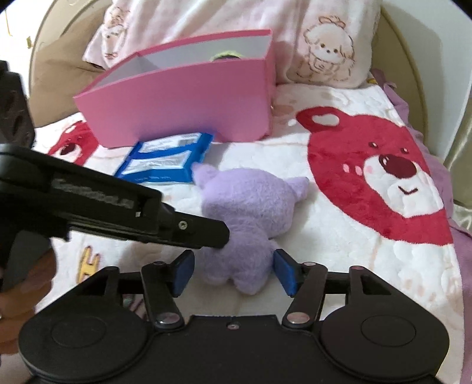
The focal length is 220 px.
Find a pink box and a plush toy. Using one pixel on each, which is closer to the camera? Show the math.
Pink box: pixel (182, 103), depth ≈ 23.4 cm
Plush toy: pixel (250, 201), depth ≈ 15.5 cm
Compare the depths: 15.5 < 23.4
Closer: plush toy
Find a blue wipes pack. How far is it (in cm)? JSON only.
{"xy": [165, 159], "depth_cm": 23.7}
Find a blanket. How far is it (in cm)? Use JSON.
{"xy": [339, 236], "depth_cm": 16.4}
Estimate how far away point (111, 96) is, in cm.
23.2
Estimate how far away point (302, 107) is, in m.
0.290
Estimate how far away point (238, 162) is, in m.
0.240
